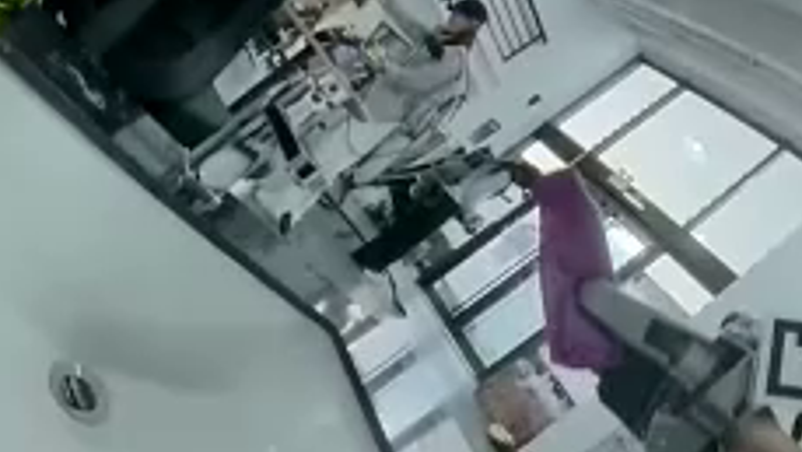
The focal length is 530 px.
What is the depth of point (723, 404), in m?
0.324
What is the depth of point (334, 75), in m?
0.496
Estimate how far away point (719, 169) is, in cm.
563.0
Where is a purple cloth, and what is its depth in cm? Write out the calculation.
Position in the image: (569, 233)
Edges: (564, 172), (587, 370)
Apparent size = √((587 - 564)² + (370 - 172)²) = 199 px
Actual size ≈ 15.0 cm
Distance from the camera = focal length × actual size / apparent size = 530 × 15.0 / 199 = 39.9 cm
